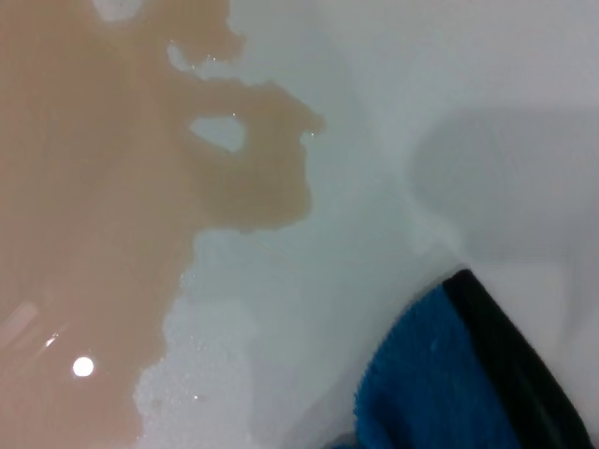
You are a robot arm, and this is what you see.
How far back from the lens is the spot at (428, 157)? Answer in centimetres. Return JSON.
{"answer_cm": 18.9}
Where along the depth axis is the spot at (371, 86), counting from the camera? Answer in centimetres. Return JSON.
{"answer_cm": 18.8}
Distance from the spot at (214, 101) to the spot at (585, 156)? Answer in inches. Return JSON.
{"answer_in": 4.9}
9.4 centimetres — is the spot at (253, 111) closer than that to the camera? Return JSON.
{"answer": false}
